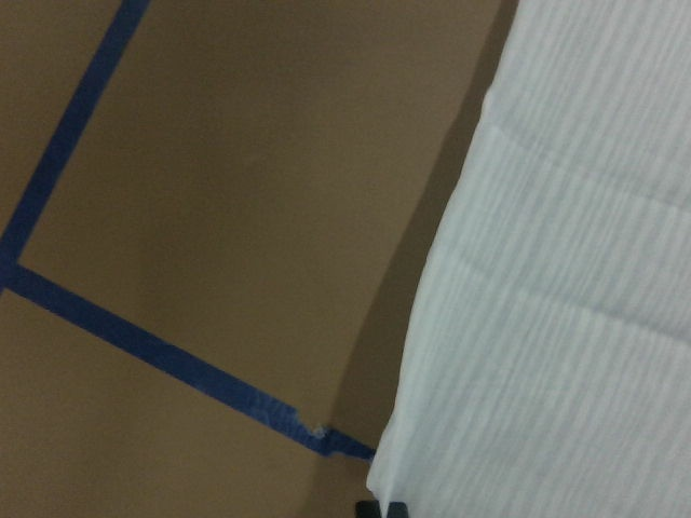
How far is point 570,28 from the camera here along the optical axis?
178 mm

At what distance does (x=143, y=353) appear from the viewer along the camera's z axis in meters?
0.181

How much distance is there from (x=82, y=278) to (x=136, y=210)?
32mm

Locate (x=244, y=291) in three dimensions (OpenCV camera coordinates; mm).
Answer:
(-36, 11, 180)

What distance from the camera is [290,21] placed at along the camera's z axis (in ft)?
0.608

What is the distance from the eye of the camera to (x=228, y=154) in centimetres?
18.4

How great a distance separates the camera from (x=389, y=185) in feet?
0.587

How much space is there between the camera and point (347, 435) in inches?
6.85

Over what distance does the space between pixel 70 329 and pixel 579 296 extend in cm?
18.1

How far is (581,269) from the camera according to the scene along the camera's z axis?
171 millimetres

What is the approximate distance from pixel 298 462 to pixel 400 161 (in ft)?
0.366

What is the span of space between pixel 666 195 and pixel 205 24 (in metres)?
0.176

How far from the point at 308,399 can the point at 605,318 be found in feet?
0.344

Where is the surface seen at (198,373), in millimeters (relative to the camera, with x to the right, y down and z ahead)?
(-53, 40, 179)

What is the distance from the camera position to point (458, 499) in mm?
168

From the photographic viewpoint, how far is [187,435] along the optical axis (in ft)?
0.583

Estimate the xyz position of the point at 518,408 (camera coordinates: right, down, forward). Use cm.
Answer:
(5.8, 4.9, 16.9)
